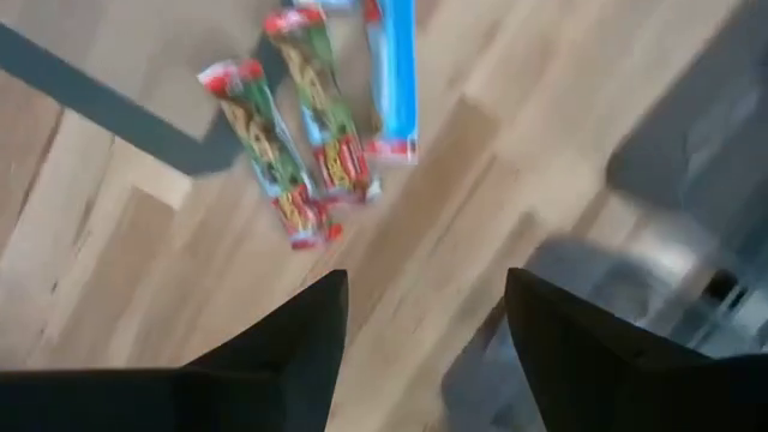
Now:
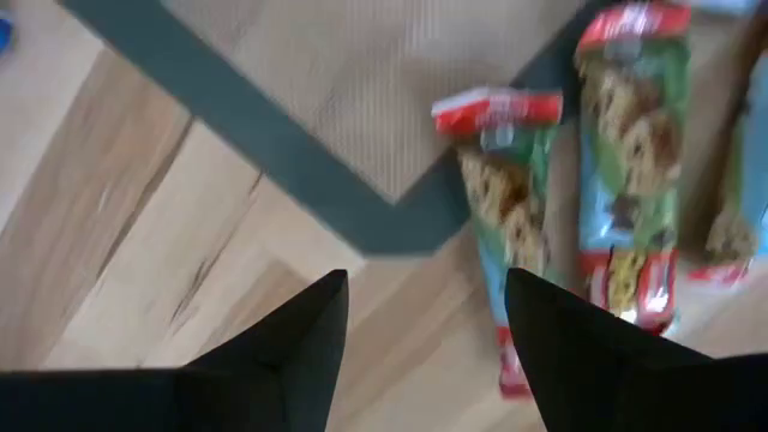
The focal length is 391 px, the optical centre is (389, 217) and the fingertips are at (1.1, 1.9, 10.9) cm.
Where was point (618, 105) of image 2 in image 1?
[295, 61]
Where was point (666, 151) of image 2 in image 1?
[324, 81]
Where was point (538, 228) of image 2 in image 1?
[270, 134]
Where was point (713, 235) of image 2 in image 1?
[373, 117]
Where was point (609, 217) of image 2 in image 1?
[315, 125]
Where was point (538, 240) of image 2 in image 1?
[269, 138]
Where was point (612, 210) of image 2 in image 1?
[314, 119]
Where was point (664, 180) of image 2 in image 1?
[330, 97]
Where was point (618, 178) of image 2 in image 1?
[309, 100]
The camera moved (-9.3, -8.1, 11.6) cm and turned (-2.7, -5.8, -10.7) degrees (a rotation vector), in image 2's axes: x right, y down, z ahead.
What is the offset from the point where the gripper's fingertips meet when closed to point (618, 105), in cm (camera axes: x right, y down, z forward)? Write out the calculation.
Same point in image 1: (295, 61)
Lens distortion: small
Corrected for the turn = (295, 61) rotated by (2.7, 5.8, 10.7) degrees = (367, 31)
Parallax in x = 367 − 618 = -251 px
Pixels from centre = 367 − 389 = -22 px
Depth = (focal length × move right − pixels from centre × move ahead) / parallax = (391 × (-9.3) − (-22) × 11.6) / (-251) = (-3636.3 − (-255.2)) / (-251) = -3381.1 / (-251) = 13.5 cm
Right of the camera = (x − centre x) × depth / focal length = (618 − 389) × 13.5 / 391 = 7.9 cm
Down from the camera = (y − centre y) × depth / focal length = (105 − 217) × 13.5 / 391 = -3.9 cm
From the fingertips = (right, down, depth) − fingertips = (7.9, -3.9, 13.5) − (1.1, 1.9, 10.9) = (6.8, -5.8, 2.6) cm
If I closed now, would that point be between the fingertips? no
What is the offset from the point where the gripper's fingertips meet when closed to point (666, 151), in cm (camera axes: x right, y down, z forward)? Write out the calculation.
Same point in image 1: (324, 81)
Lens distortion: small
Corrected for the turn = (324, 81) rotated by (2.7, 5.8, 10.7) degrees = (391, 55)
Parallax in x = 391 − 666 = -275 px
Pixels from centre = 391 − 389 = 2 px
Depth = (focal length × move right − pixels from centre × move ahead) / parallax = (391 × (-9.3) − 2 × 11.6) / (-275) = (-3636.3 − 23.2) / (-275) = -3659.5 / (-275) = 13.3 cm
Right of the camera ≈ 9.6 cm
Down from the camera ≈ -2.3 cm
From the fingertips = (right, down, depth) − fingertips = (9.6, -2.3, 13.3) − (1.1, 1.9, 10.9) = (8.5, -4.2, 2.4) cm
If I closed now, would that point be between the fingertips? no
